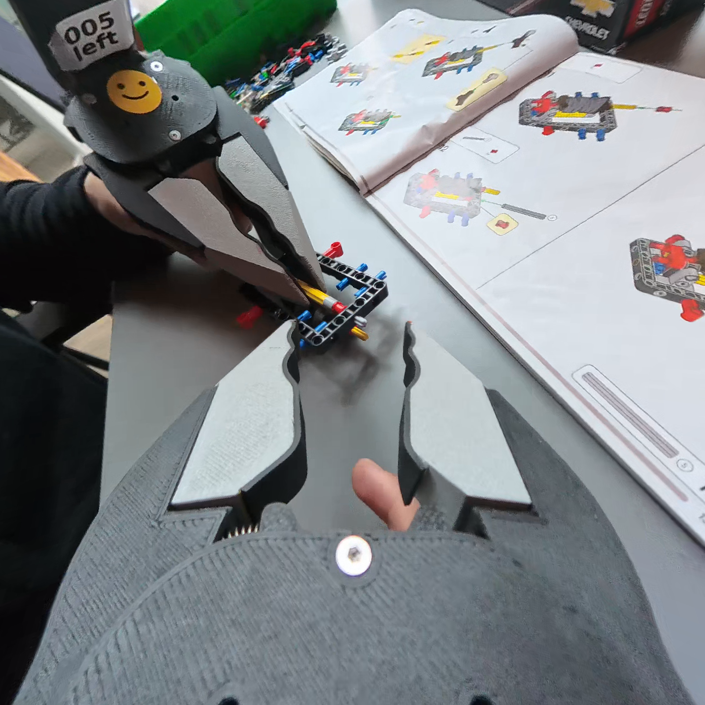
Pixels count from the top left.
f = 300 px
pixel 554,402 z distance from camera: 0.14 m
lens-to-pixel 506,45 distance: 0.23 m
farther from lens, pixel 524,336 or pixel 249,505: pixel 524,336
nearer item, pixel 584,550 vs pixel 220,414: pixel 584,550
depth at pixel 32,104: 2.84 m
